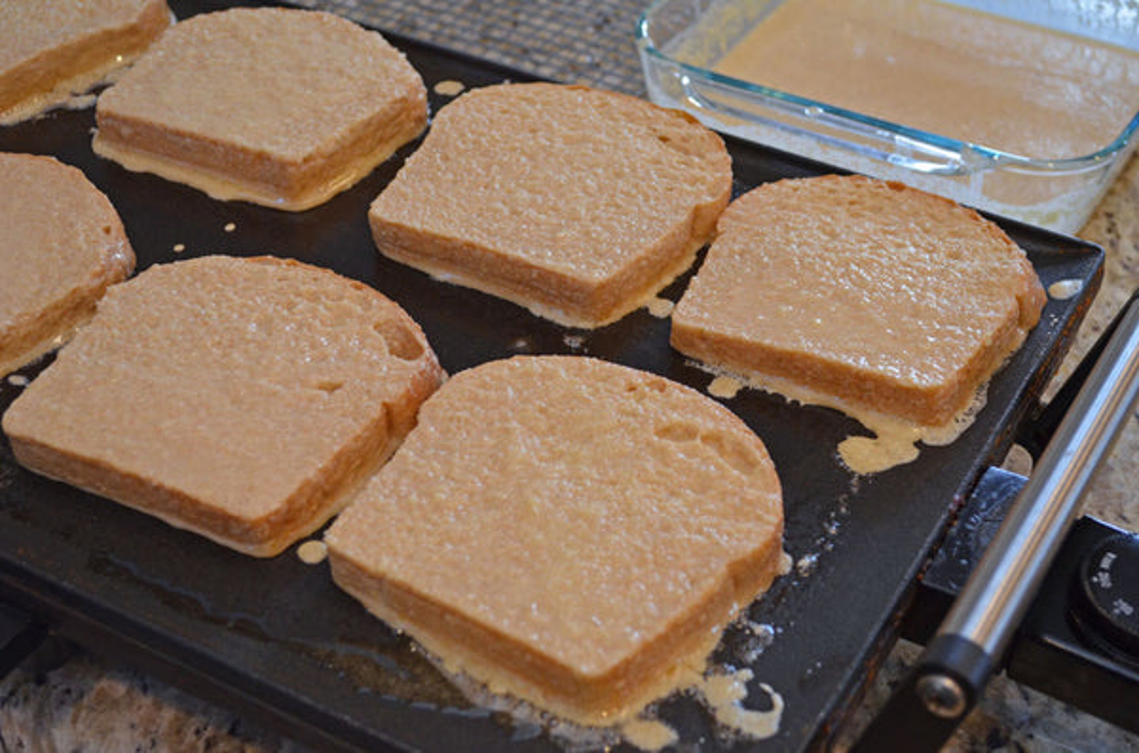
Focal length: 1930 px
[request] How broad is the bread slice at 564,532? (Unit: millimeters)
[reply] 122mm.
